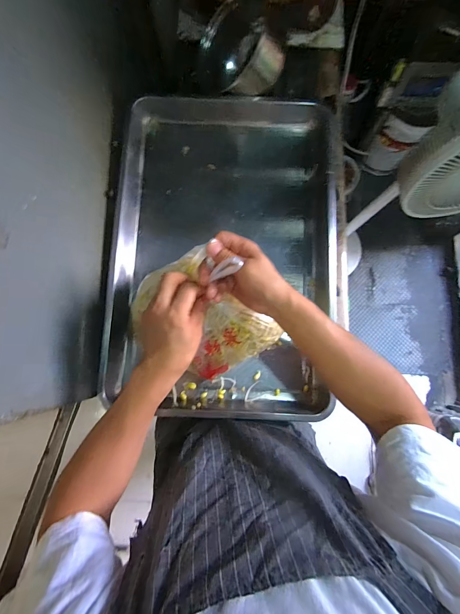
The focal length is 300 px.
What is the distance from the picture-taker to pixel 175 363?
368 mm

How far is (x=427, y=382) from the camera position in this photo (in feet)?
4.745

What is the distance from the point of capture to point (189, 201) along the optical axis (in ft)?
1.986

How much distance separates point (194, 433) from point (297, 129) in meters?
0.611

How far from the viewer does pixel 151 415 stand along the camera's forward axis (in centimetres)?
38.1

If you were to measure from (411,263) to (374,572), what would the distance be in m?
1.643

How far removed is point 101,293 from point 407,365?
1545 millimetres

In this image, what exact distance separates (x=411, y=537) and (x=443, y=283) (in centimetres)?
166.1

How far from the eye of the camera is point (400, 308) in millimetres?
1552

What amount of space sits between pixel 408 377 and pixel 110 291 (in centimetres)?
152.8

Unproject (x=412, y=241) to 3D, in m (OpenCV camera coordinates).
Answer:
(0.946, -0.336, 1.559)

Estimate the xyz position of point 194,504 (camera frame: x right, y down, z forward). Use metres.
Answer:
(-0.037, 0.207, 0.317)

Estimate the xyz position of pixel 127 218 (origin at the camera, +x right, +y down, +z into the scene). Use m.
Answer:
(-0.189, -0.162, 0.554)

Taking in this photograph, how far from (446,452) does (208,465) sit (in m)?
0.269

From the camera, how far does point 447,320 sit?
153.5cm

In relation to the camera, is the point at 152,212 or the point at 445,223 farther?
the point at 445,223

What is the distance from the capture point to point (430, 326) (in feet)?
5.013

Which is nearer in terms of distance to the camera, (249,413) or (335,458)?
(249,413)

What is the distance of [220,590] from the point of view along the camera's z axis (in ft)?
0.732

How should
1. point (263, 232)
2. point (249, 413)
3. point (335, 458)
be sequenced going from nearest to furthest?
point (249, 413) < point (263, 232) < point (335, 458)

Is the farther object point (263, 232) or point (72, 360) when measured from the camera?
point (263, 232)

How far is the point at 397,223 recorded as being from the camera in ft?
4.936

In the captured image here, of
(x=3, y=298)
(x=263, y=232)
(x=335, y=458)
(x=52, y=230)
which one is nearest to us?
(x=3, y=298)
